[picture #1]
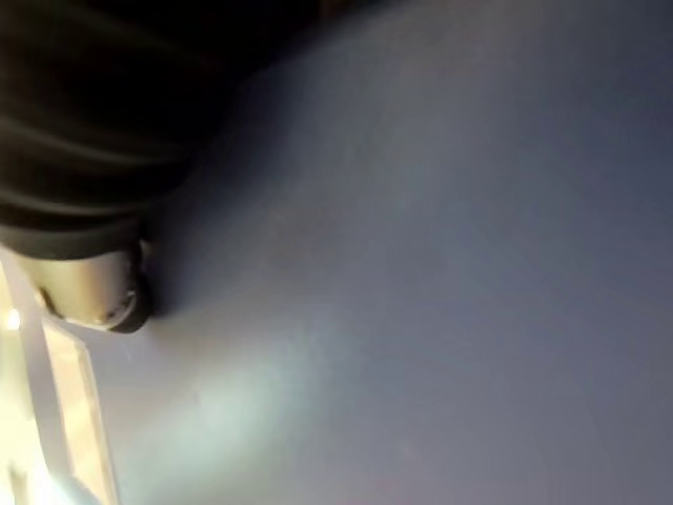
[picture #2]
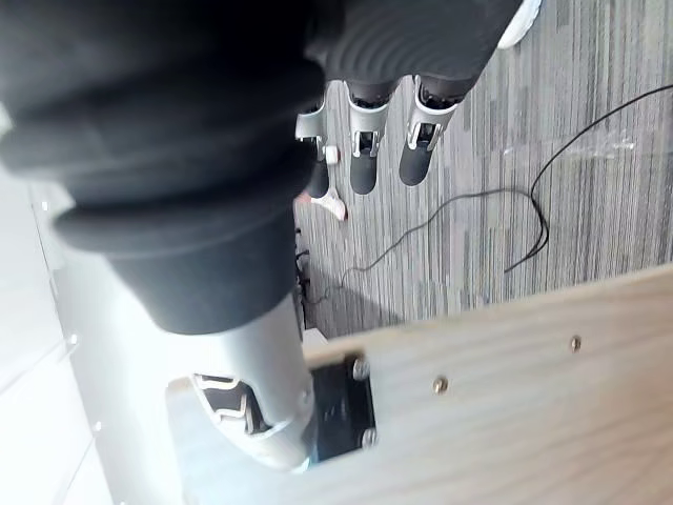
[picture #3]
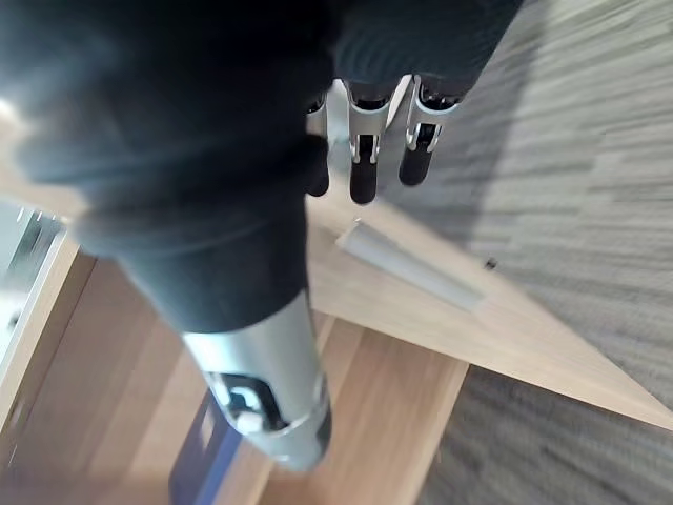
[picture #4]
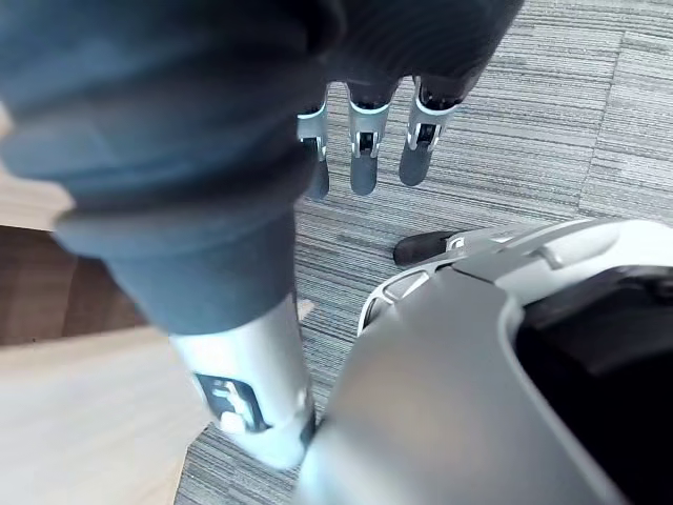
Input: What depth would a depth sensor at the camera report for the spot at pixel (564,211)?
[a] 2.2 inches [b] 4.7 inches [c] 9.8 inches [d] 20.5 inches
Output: [d] 20.5 inches
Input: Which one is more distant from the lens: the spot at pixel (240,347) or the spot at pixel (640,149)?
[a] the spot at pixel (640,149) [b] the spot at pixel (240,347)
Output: [a] the spot at pixel (640,149)
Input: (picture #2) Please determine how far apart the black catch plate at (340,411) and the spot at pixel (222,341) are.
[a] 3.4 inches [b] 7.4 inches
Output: [a] 3.4 inches
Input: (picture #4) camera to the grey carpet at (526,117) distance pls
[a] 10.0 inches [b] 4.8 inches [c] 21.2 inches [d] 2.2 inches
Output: [c] 21.2 inches
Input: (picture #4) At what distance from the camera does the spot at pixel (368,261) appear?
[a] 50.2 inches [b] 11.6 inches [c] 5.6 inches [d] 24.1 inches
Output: [d] 24.1 inches
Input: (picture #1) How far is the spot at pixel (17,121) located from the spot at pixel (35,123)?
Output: 0.3 inches
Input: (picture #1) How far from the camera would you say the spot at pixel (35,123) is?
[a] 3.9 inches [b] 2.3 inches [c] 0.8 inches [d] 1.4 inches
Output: [a] 3.9 inches
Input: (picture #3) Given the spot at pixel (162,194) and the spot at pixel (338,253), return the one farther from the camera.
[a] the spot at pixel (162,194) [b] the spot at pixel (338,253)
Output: [b] the spot at pixel (338,253)
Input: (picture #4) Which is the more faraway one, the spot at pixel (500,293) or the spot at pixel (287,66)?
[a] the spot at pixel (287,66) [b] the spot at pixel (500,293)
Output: [b] the spot at pixel (500,293)
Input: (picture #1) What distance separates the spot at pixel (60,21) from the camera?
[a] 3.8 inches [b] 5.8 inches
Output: [a] 3.8 inches
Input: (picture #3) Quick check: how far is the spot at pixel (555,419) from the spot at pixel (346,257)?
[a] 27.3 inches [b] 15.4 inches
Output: [a] 27.3 inches
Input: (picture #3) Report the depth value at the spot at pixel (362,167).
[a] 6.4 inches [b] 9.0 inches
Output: [a] 6.4 inches
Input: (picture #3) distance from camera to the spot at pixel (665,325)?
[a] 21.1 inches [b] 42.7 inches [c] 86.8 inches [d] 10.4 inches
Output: [a] 21.1 inches
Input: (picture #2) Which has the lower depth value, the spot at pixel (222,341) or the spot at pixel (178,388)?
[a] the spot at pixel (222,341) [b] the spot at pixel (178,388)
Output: [a] the spot at pixel (222,341)
